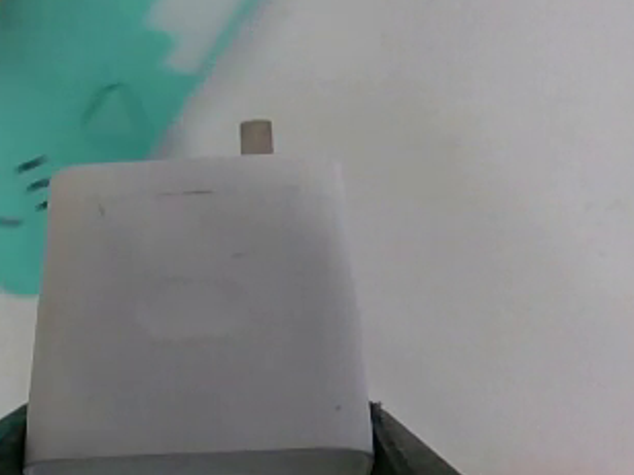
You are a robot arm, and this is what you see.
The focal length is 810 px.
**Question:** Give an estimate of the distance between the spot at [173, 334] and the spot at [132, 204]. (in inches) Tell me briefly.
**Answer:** Straight line: 1.0 inches.

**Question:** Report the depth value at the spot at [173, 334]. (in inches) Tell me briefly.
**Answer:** Roughly 5.0 inches from the viewpoint.

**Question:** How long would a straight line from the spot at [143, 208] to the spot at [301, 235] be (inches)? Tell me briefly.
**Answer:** About 1.1 inches apart.

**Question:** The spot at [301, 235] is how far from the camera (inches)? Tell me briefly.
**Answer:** 5.4 inches.

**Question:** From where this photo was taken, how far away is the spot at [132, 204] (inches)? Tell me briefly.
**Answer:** Depth: 5.5 inches.

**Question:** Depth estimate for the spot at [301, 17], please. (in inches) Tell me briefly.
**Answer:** Looks like 10.9 inches.

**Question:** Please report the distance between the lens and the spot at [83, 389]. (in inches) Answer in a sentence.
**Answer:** Its depth is about 4.8 inches.

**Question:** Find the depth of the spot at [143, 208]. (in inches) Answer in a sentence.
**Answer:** Its depth is about 5.5 inches.

